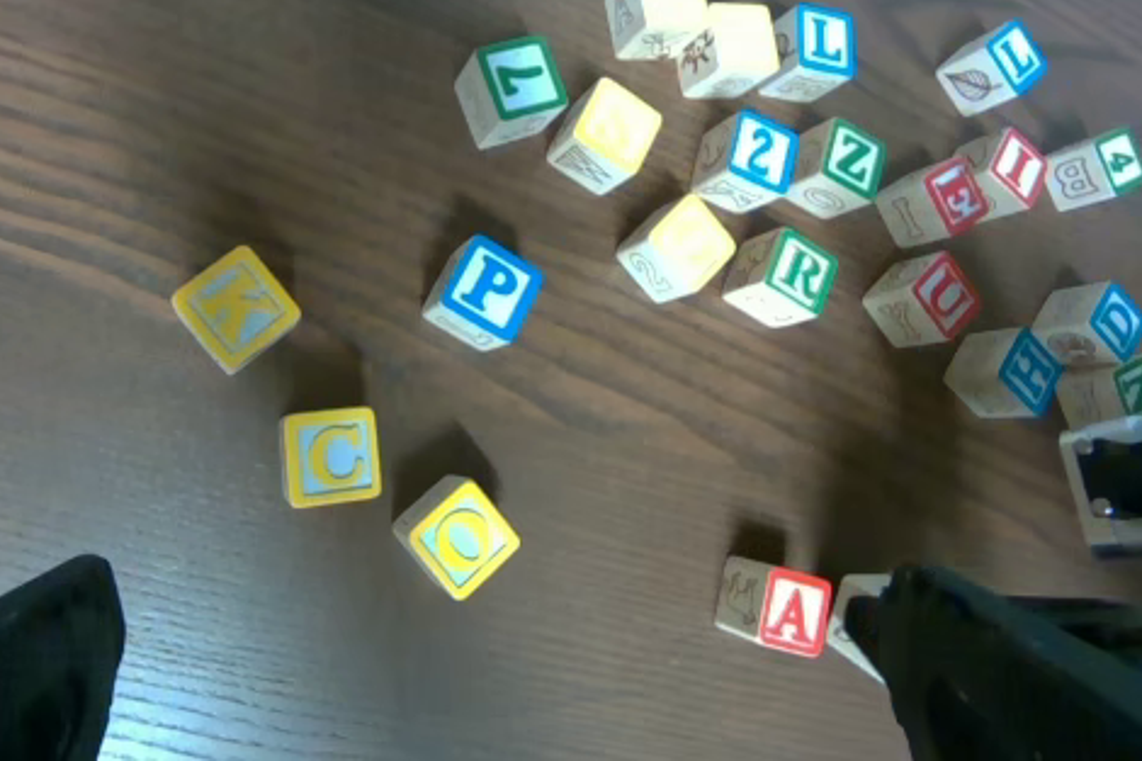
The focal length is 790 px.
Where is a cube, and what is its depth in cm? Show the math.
Location: (236, 309)
Endpoints: (206, 270), (266, 347)
Apparent size = sqrt((266 - 206)^2 + (347 - 270)^2) = 98 px
Physical size ≈ 3.1 cm
Distance from the camera = focal length * physical size / apparent size = 790 * 3.1 / 98 = 25.0 cm
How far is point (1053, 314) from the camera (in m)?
0.395
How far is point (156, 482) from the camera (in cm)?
26.8
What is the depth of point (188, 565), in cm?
26.7
